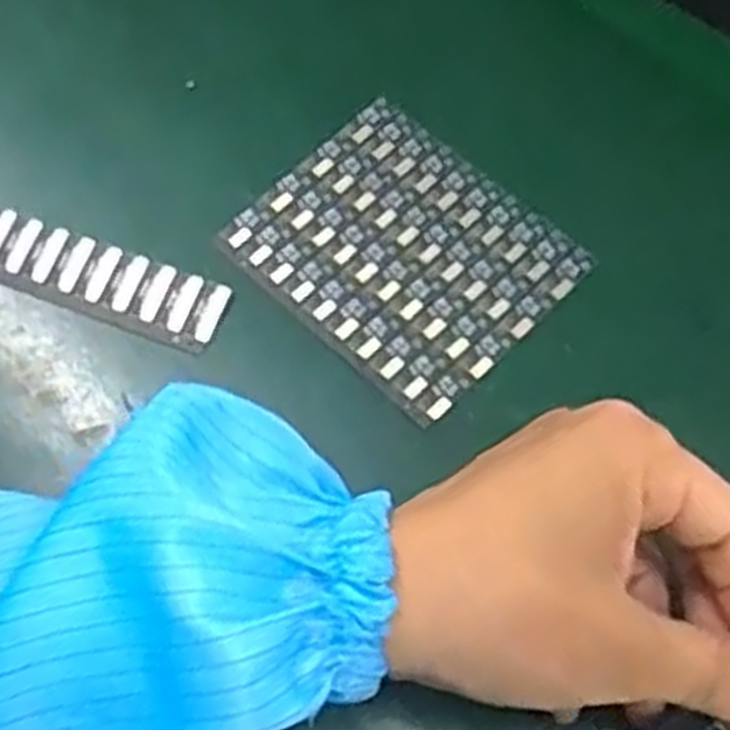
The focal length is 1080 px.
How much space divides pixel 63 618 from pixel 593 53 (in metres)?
0.29

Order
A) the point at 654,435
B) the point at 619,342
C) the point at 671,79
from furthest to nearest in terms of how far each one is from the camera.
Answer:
1. the point at 671,79
2. the point at 619,342
3. the point at 654,435

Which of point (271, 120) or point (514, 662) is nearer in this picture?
point (514, 662)

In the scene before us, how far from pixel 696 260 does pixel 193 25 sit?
0.20 m

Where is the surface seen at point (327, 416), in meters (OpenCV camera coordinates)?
(-0.012, 0.016, 0.337)

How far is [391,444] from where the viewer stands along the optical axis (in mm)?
332

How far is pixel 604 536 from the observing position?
0.824 ft

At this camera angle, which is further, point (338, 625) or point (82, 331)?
point (82, 331)

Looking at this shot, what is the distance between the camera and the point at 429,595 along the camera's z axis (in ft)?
0.79

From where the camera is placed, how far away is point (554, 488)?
0.25 metres

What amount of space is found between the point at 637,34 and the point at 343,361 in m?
0.18

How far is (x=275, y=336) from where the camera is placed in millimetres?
350

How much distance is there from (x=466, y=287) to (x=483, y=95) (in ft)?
0.27

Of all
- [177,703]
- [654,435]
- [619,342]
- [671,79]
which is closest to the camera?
[177,703]

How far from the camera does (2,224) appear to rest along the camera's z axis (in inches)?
14.22

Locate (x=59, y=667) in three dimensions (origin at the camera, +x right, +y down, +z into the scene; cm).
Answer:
(-6.6, 6.5, 22.9)

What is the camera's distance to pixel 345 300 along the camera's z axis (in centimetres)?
35.5

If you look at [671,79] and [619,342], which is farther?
[671,79]

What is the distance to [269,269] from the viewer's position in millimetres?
360

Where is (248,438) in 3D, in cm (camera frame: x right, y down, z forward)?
(-2.9, 1.8, 26.5)

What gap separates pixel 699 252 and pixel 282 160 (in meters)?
0.14

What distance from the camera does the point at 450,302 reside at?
355 millimetres

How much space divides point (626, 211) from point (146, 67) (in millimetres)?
177
